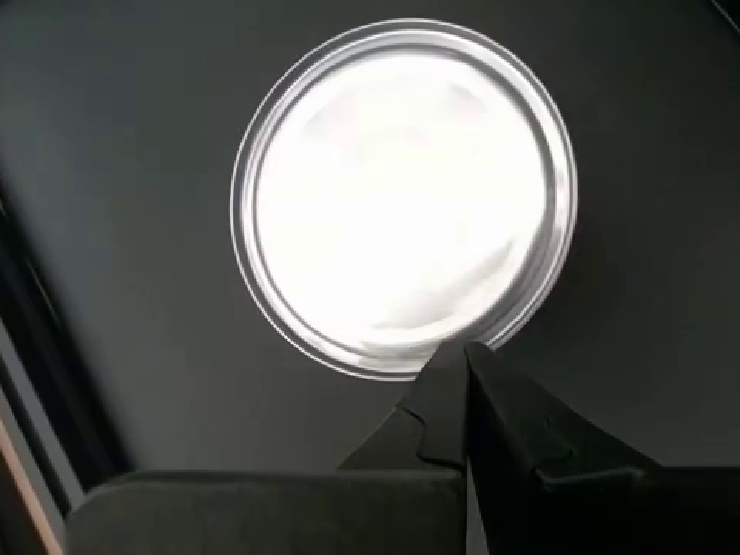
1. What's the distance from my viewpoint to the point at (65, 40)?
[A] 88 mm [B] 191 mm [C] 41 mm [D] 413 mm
[B] 191 mm
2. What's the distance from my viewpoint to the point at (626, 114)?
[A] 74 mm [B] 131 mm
[B] 131 mm
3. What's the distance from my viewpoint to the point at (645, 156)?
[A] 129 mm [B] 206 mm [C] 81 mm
[A] 129 mm
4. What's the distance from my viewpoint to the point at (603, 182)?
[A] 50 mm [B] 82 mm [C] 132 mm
[C] 132 mm
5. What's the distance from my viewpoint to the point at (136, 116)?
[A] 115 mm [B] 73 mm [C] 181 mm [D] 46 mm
[C] 181 mm
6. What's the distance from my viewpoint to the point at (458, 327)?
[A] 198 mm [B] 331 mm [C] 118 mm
[C] 118 mm
